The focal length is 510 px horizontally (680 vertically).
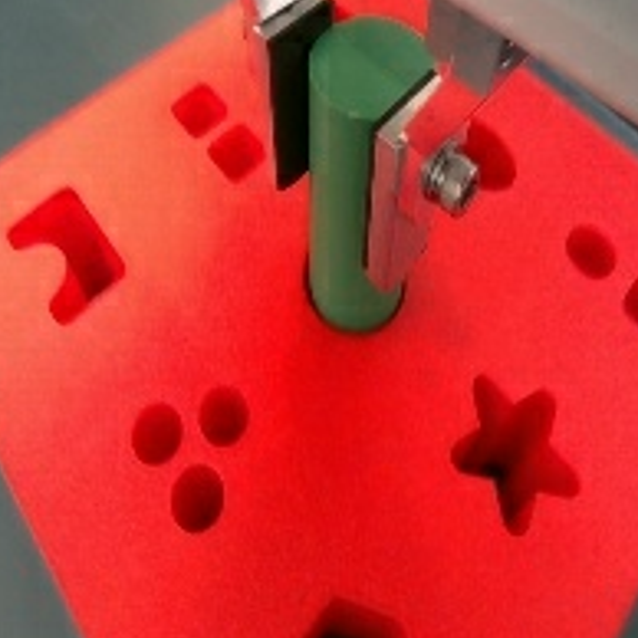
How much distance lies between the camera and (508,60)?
92 mm

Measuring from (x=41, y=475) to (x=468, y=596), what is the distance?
0.123 meters

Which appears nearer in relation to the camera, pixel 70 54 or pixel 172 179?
pixel 172 179

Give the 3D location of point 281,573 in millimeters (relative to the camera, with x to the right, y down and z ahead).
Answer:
(-10, 52, 140)

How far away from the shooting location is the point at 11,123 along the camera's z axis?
272 millimetres

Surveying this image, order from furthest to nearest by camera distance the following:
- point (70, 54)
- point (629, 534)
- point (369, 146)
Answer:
point (70, 54) → point (629, 534) → point (369, 146)

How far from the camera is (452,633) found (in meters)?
0.135

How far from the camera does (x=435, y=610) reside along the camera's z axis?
13.8 cm

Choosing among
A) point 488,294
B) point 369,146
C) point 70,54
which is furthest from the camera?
point 70,54

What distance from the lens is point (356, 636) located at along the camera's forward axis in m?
0.146

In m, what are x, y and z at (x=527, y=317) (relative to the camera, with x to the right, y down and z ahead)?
(0.071, 0.000, 0.175)

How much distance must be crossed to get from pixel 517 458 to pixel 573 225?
6.9 centimetres

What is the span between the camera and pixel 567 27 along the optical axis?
64 millimetres

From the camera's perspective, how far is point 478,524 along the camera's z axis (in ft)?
0.481

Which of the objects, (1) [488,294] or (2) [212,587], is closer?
(2) [212,587]

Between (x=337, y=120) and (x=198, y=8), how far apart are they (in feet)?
0.771

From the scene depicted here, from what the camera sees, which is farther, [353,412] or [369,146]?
[353,412]

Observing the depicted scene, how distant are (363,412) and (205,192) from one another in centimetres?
8.7

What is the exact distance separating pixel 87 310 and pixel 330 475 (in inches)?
3.56

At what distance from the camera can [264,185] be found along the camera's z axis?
19.4 cm

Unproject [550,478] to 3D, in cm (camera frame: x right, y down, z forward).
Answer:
(7.3, 3.8, 16.1)

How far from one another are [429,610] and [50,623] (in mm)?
132

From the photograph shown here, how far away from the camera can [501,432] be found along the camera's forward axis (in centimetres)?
17.4
